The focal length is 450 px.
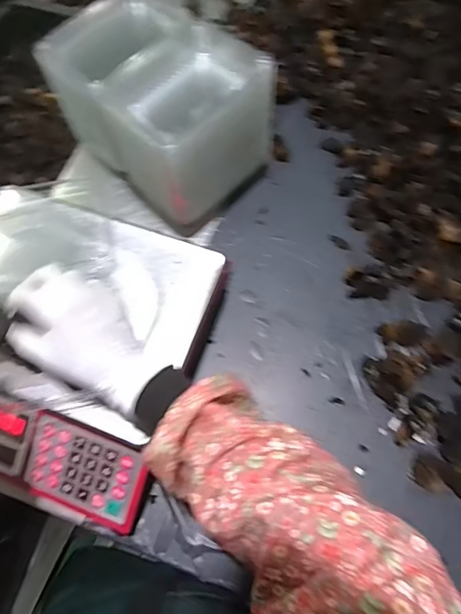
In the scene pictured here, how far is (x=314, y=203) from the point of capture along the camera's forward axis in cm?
64.6

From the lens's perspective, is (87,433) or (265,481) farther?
(87,433)

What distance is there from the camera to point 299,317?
0.588 m

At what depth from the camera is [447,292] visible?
1.915 ft

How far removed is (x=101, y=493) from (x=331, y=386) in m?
0.283

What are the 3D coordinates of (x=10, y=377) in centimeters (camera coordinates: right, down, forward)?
(-21.7, 7.0, 43.9)

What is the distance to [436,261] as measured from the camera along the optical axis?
60.3 cm

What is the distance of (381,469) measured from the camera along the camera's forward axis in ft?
1.721

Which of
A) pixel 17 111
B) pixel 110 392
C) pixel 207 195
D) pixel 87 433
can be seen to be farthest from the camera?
pixel 17 111

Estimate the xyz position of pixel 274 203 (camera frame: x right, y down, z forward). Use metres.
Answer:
(0.065, -0.152, 0.648)

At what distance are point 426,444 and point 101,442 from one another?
35.7cm

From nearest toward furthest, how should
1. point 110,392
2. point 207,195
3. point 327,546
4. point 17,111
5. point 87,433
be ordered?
point 327,546 → point 110,392 → point 87,433 → point 207,195 → point 17,111

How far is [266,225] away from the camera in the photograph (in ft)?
2.089

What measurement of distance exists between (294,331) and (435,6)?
1.599 feet

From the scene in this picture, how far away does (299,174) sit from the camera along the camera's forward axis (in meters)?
0.663

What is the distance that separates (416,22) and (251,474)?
2.091 ft

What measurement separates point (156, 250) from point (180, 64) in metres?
0.264

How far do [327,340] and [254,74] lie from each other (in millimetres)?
327

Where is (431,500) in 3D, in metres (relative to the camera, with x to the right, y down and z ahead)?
(0.215, 0.206, 0.509)

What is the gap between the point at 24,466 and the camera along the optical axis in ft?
1.562

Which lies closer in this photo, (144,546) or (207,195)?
(144,546)

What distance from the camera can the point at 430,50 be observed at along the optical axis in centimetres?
61.0

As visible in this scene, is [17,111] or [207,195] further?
[17,111]
